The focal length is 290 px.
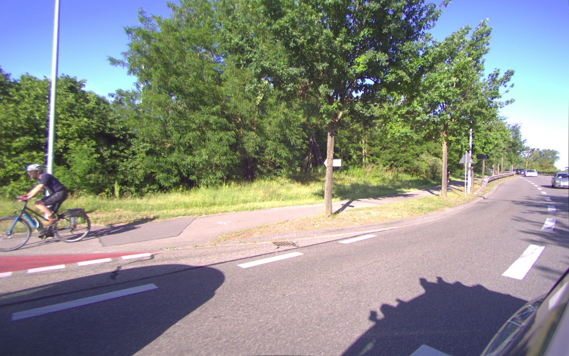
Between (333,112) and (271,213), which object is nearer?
(333,112)

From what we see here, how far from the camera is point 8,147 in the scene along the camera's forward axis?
11579mm

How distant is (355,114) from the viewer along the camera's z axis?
398 inches

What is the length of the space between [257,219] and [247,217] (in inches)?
18.2

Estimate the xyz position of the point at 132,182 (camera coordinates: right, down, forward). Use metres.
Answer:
(-7.00, 0.37, 13.95)

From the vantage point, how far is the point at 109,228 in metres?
8.34

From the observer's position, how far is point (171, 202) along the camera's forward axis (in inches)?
456

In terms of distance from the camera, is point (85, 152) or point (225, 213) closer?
point (225, 213)

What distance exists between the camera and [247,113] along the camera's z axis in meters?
15.7

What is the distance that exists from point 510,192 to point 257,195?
65.5 feet

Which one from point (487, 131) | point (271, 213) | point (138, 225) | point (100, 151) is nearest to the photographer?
point (138, 225)

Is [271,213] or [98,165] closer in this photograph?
[271,213]

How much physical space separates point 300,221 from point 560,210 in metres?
11.7

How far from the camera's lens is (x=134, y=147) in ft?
47.6

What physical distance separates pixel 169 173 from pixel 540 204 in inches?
737

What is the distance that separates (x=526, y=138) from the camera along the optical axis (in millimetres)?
50002

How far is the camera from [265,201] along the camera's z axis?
13167 millimetres

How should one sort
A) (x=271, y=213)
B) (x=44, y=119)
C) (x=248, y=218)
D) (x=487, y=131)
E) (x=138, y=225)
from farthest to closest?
(x=487, y=131) → (x=44, y=119) → (x=271, y=213) → (x=248, y=218) → (x=138, y=225)

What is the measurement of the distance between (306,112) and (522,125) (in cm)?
5629

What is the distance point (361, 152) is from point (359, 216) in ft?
85.0

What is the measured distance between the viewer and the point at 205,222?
363 inches

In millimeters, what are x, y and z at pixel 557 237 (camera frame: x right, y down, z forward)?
(6884, 1504, 7314)

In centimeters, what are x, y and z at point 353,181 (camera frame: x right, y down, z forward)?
(642, 59, 2588)
